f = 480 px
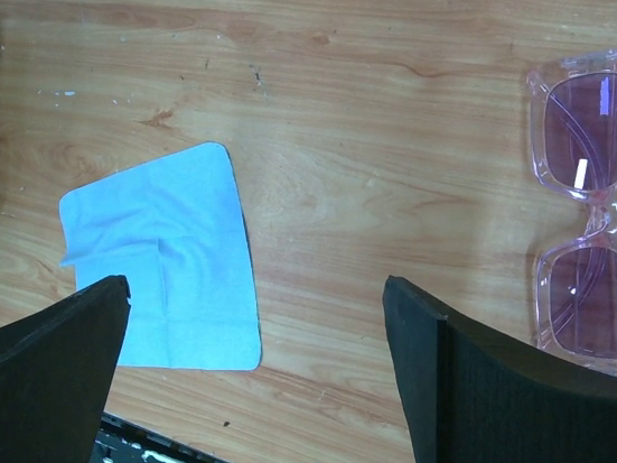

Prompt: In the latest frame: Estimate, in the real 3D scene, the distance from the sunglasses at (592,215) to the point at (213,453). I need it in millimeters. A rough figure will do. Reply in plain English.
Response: Measured point to point, the sunglasses at (592,215) and the point at (213,453) are 254 mm apart.

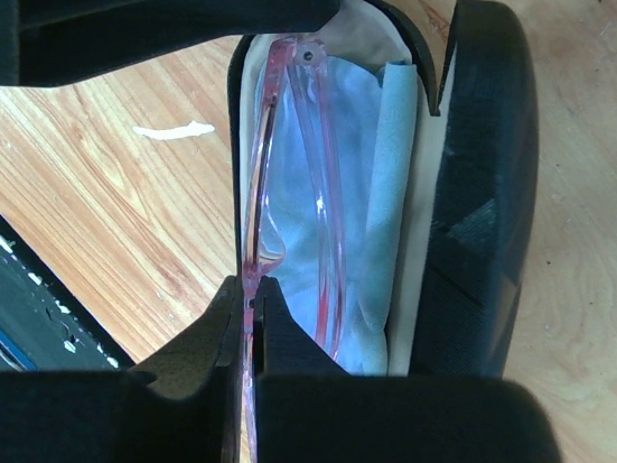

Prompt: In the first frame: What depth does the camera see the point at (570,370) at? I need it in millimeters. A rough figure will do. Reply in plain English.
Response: The distance from the camera to the point at (570,370) comes out to 80 mm.

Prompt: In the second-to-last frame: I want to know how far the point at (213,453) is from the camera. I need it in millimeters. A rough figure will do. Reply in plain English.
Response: The point at (213,453) has a depth from the camera of 303 mm.

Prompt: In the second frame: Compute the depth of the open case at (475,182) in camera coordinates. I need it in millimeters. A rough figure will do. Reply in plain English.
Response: In camera coordinates, the open case at (475,182) has a depth of 92 mm.

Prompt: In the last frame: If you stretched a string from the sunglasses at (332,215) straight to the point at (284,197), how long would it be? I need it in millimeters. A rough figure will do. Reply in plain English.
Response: In the real scene, the sunglasses at (332,215) and the point at (284,197) are separated by 16 mm, point to point.

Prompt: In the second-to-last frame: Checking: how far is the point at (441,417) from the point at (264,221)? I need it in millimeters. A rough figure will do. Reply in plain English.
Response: distance from the point at (441,417) to the point at (264,221) is roughly 194 mm

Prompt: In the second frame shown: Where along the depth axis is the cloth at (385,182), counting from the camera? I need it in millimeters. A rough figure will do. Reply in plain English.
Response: The camera sees the cloth at (385,182) at a depth of 129 mm.

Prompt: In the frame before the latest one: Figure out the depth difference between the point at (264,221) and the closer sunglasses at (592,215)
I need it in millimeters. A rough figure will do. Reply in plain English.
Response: The range offset of the point at (264,221) beyond the sunglasses at (592,215) is 44 mm.

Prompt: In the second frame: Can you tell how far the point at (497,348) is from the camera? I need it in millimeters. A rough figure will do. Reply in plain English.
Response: The distance between the lens and the point at (497,348) is 104 mm.

